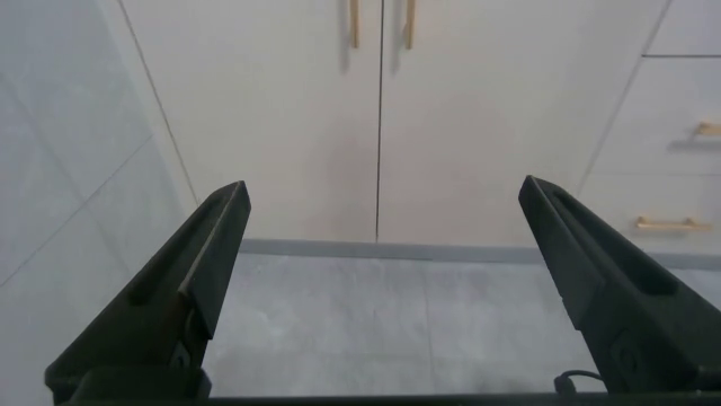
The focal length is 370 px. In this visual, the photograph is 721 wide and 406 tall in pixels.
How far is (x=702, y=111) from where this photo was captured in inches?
24.09

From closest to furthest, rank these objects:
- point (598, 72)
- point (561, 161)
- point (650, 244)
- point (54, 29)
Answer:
point (54, 29) → point (598, 72) → point (561, 161) → point (650, 244)

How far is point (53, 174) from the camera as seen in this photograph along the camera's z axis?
1.541 feet

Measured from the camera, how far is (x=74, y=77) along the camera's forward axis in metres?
0.497

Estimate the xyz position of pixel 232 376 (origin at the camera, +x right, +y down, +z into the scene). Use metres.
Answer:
(-0.256, 0.335, 0.723)

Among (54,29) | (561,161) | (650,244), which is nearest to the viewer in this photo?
(54,29)

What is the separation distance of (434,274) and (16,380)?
0.782 metres

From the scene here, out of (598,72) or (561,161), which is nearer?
(598,72)

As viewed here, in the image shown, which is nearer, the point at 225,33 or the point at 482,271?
the point at 225,33

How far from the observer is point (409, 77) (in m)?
0.589

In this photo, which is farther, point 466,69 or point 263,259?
point 263,259

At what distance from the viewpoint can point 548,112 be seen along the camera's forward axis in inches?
24.35

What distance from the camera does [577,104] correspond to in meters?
0.607

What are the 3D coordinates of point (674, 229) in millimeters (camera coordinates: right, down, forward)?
(705, 46, 800)

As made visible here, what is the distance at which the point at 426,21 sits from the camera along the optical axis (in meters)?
0.531

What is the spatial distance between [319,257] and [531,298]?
1.762 feet

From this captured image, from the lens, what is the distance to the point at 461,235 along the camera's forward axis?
83.7 cm

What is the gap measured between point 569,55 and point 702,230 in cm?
59.0

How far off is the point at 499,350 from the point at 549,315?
0.164 metres

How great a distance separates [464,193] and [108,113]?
2.134ft

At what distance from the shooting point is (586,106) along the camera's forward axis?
24.01 inches

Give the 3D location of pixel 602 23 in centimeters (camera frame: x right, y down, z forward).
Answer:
(35.4, -27.2, 52.1)

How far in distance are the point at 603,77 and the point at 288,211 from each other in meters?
0.634
